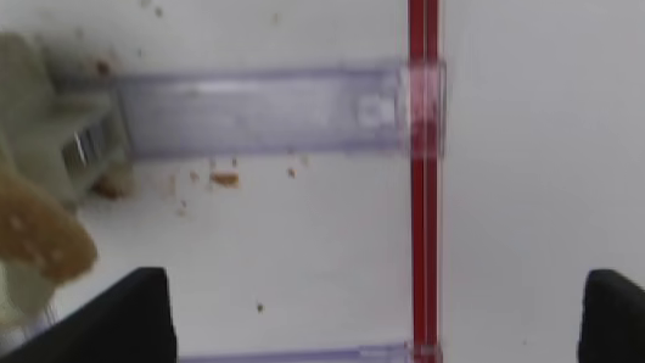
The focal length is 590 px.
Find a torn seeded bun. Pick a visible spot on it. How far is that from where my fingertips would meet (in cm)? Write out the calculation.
Where the fingertips would meet: at (377, 315), depth ~ 11.9 cm
Torn seeded bun: at (32, 233), depth ~ 14.9 cm
Ahead = object depth - fingertip depth = 14.9 - 11.9 = 3.0 cm
Right of the fingertips ~ -8.6 cm
Down from the fingertips ~ -1.3 cm
Distance = sqrt(ahead**2 + right**2 + down**2) = sqrt(3.0**2 + (-8.6)**2 + (-1.3)**2) = 9.2 cm
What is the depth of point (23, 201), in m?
0.146
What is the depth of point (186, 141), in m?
0.221
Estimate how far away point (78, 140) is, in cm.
18.2
